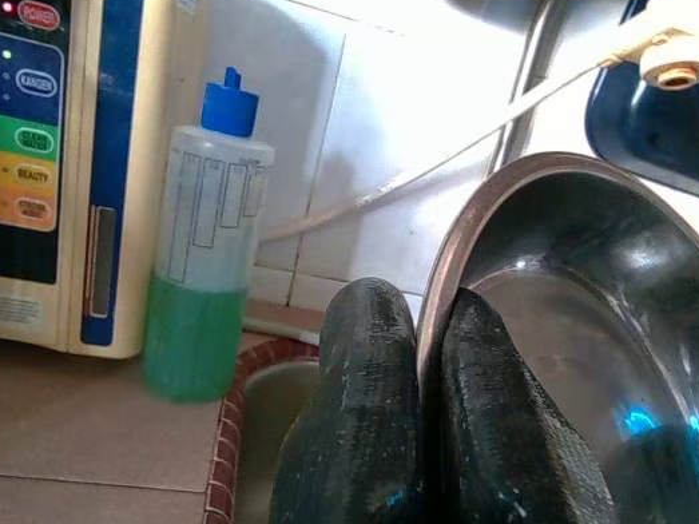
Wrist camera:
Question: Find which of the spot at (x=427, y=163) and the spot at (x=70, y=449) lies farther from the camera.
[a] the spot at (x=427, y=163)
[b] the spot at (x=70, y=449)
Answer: [a]

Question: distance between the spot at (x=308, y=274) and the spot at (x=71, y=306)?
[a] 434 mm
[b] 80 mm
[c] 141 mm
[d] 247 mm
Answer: [d]

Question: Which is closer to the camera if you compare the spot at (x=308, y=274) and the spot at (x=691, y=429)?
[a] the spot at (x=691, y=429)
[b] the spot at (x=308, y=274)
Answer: [a]

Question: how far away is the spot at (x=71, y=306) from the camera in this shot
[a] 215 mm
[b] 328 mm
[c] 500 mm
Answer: [b]

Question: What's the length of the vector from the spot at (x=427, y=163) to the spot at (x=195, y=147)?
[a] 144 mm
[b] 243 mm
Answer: [b]

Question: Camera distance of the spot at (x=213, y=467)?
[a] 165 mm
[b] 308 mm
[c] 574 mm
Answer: [b]

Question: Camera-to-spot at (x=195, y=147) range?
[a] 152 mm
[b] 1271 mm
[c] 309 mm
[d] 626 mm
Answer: [c]

